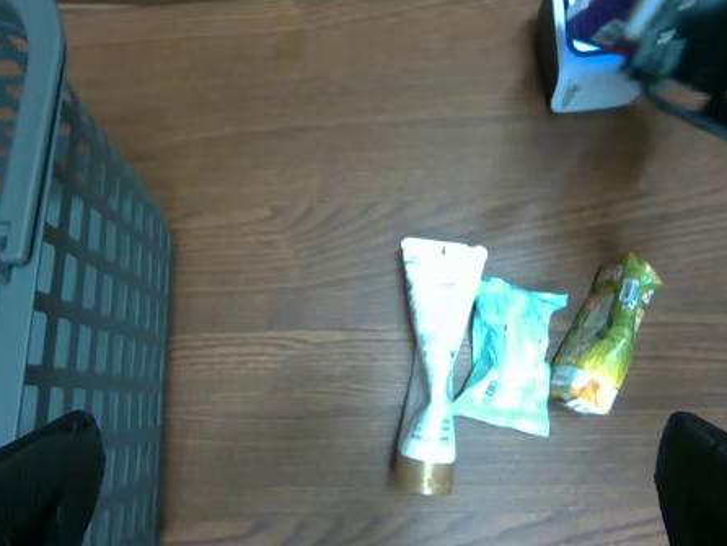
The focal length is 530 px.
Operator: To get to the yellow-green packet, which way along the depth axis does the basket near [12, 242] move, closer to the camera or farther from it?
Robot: farther
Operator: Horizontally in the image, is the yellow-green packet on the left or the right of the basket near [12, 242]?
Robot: right
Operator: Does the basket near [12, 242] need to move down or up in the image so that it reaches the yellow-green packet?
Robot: down
